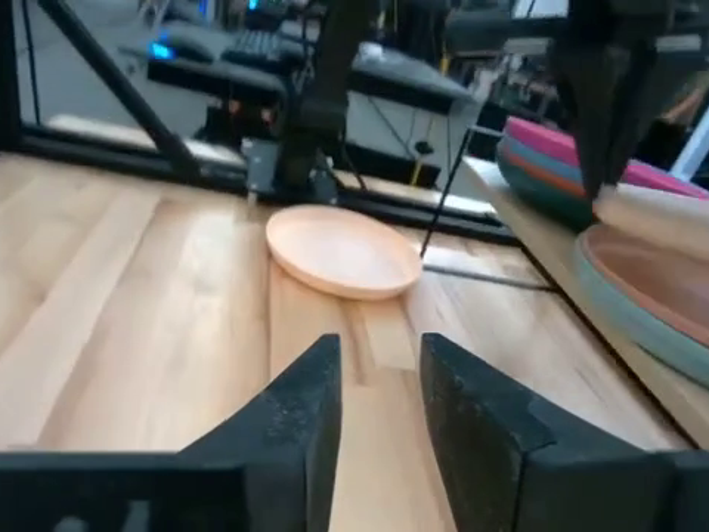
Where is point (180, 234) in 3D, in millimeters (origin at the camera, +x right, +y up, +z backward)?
(-188, 34, -511)

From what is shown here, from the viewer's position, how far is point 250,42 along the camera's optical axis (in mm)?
1131

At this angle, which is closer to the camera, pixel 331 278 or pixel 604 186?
pixel 604 186

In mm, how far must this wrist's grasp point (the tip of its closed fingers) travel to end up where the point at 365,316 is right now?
363

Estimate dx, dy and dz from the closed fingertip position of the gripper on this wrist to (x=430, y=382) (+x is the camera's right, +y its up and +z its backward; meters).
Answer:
(0.008, -0.004, 0.013)

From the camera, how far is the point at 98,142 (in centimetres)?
61.5

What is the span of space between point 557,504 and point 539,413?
1.8cm

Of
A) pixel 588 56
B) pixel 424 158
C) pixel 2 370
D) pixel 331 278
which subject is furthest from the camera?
pixel 424 158

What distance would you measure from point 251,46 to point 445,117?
47.7 centimetres

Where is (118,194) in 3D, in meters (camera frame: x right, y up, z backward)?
(-0.276, 0.084, -0.550)

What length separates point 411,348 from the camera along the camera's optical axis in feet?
1.473

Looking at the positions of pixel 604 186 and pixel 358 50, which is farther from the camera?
pixel 358 50

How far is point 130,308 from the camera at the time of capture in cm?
39.0

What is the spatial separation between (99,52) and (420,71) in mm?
807

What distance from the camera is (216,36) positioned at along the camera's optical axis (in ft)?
3.745

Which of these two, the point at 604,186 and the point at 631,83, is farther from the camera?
the point at 604,186

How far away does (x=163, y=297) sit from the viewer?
16.25 inches

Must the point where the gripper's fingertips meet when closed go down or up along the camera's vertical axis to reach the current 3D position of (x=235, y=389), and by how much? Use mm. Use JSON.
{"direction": "down", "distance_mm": 71}

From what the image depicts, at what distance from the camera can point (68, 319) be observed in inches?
14.06

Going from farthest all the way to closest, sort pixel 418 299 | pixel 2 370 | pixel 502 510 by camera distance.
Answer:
pixel 418 299 → pixel 2 370 → pixel 502 510

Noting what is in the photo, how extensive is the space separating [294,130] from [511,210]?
31.2cm

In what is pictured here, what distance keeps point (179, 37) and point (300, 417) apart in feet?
3.769

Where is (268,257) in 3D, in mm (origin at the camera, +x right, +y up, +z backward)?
(-94, 9, -519)

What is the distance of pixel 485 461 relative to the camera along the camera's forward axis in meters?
0.071

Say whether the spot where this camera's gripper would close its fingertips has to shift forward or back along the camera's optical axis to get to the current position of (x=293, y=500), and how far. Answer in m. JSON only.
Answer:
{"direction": "back", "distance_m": 0.056}

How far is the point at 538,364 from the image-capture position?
48.4 centimetres

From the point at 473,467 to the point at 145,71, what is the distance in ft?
3.625
